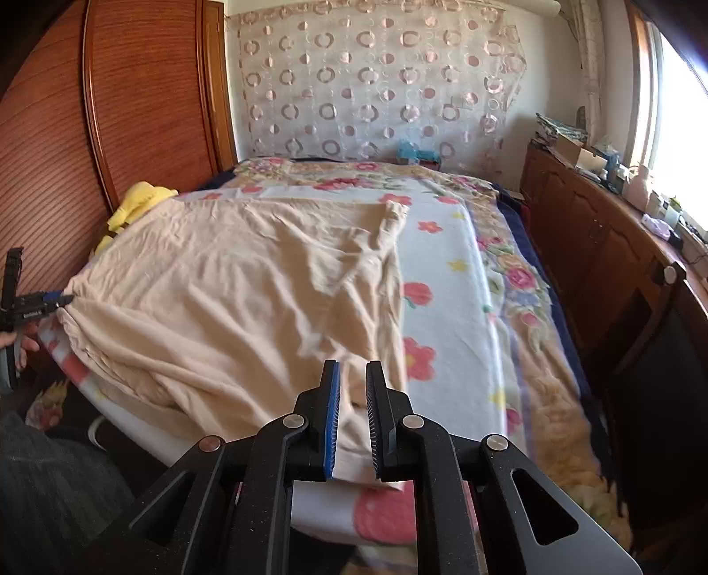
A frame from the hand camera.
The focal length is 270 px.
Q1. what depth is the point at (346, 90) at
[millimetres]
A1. The camera is 1633 millimetres from the point at (346, 90).

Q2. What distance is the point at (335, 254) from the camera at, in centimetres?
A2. Looks like 37.1 centimetres.

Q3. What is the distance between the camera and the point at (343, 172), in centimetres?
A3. Around 134.0 centimetres.

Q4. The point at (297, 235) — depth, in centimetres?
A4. Somewhere near 41.3 centimetres.

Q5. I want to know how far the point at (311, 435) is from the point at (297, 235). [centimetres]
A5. My estimate is 37.7 centimetres.

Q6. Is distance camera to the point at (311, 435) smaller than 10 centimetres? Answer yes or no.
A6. yes

